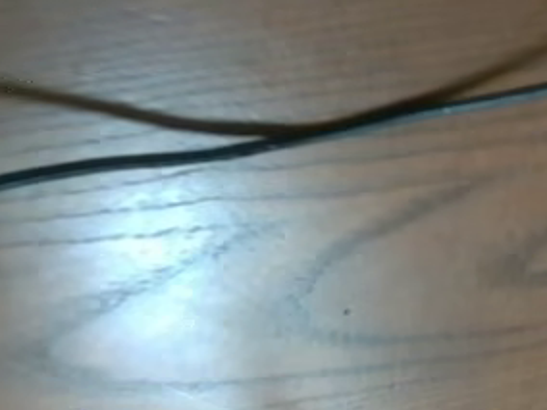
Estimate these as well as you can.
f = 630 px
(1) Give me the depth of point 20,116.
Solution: ~192 mm
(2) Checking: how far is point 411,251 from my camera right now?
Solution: ~244 mm
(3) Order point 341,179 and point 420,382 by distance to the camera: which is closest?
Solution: point 341,179
